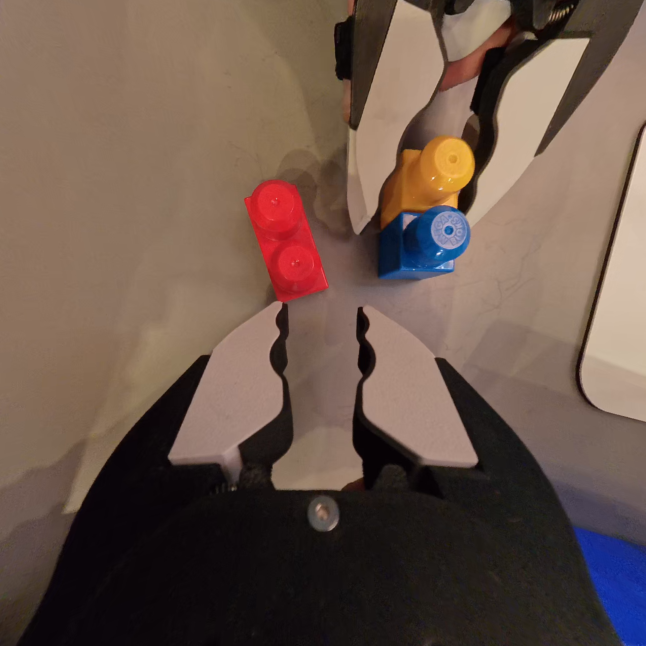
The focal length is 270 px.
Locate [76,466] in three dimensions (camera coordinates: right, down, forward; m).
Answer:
(-0.152, 0.088, 0.167)

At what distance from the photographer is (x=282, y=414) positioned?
7.3 centimetres

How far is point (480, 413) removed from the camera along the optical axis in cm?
7.4

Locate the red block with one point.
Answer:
(286,241)

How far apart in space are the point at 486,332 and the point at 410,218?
104 millimetres

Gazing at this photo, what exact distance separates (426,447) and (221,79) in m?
0.227

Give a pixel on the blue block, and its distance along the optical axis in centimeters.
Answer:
(416, 244), 13.6 centimeters

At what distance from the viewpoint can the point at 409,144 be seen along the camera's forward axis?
0.182 metres

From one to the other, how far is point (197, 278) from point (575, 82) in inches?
8.09

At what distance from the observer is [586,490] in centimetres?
20.2

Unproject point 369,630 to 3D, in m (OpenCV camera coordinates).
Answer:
(0.007, 0.043, 0.038)

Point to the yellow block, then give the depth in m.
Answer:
[426,181], 0.130 m

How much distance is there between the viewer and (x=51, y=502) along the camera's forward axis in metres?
0.166

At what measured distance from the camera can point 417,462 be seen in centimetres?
6.3

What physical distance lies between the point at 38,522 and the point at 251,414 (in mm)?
205

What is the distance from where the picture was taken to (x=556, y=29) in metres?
0.103

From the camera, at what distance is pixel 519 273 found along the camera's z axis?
0.192 metres

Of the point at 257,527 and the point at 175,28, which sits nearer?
the point at 257,527

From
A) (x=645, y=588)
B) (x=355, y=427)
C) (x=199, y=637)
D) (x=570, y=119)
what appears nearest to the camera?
(x=199, y=637)

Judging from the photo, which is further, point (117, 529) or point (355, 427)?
point (355, 427)
